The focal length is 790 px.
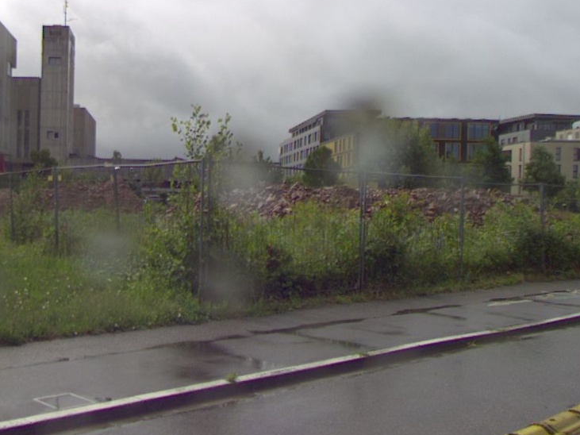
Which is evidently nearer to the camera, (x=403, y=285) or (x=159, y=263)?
(x=159, y=263)

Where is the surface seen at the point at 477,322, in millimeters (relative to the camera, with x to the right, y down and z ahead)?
(2311, 1291, 10766)

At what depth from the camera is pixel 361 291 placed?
508 inches

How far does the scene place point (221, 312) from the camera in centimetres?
998

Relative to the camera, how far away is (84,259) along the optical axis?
14.4 m

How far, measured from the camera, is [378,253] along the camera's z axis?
538 inches

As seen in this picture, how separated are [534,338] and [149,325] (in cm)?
469

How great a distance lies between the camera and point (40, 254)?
569 inches

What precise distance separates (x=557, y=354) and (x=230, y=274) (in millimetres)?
4050

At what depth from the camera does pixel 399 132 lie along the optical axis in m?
72.0

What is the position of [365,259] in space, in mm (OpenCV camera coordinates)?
(1155, 656, 13289)

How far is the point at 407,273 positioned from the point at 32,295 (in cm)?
691

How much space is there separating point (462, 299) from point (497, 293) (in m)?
1.45

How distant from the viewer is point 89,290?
35.7 feet

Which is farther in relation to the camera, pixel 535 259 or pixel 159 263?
pixel 535 259

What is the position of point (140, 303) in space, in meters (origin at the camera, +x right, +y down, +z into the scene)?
(-1.85, 1.03, 9.57)

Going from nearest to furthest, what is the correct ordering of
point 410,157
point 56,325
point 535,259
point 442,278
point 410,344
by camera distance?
point 56,325 → point 410,344 → point 442,278 → point 535,259 → point 410,157

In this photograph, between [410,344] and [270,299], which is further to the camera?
[270,299]

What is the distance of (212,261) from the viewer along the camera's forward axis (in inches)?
425

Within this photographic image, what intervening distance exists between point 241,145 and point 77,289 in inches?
126

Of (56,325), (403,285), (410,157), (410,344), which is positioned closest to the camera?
(56,325)

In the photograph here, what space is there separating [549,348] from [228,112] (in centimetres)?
517

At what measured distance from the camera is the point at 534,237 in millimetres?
18289
